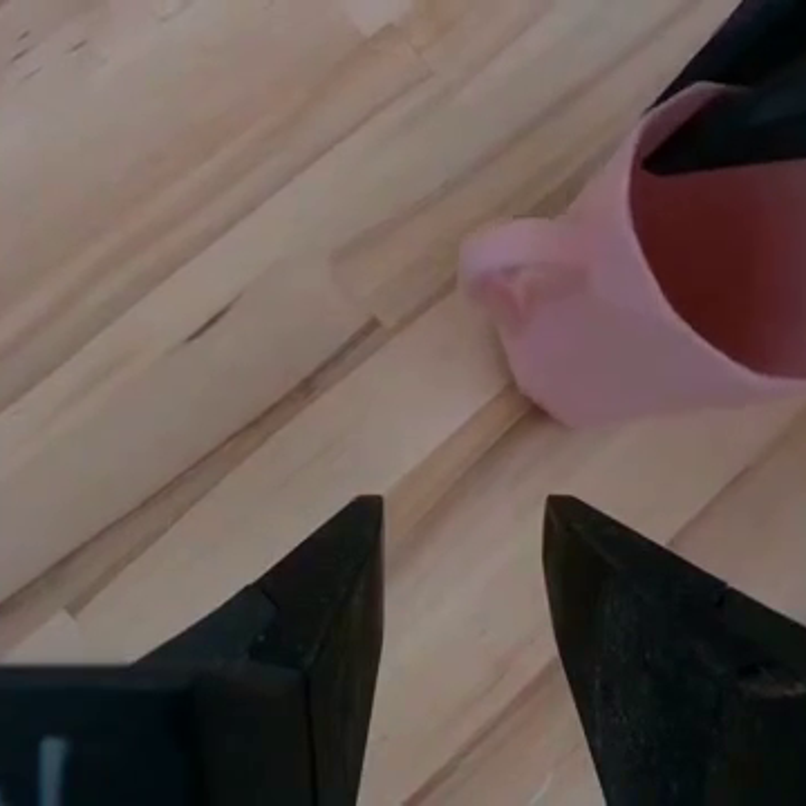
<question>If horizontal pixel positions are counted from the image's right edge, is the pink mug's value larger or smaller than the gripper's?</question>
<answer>Smaller.</answer>
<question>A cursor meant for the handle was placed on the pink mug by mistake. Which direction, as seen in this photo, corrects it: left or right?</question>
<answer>Left.</answer>
